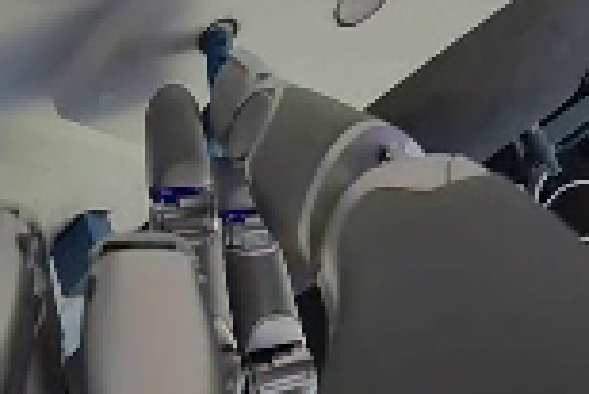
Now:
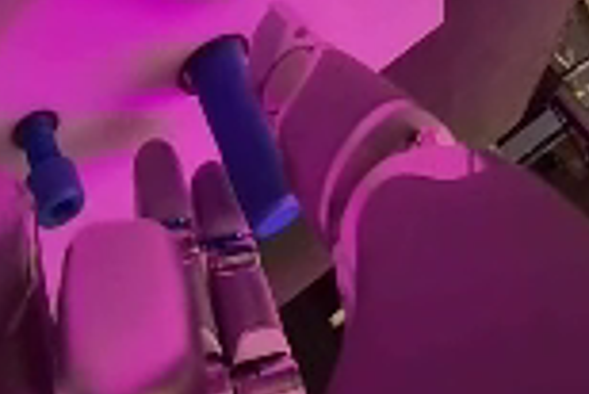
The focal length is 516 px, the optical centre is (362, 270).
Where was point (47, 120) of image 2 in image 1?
[230, 28]
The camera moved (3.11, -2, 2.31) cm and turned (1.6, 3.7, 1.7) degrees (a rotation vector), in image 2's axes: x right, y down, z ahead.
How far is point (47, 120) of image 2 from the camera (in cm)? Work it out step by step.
In image 1: (230, 28)
Lens distortion: too large to triangulate
Depth ≈ 10.6 cm
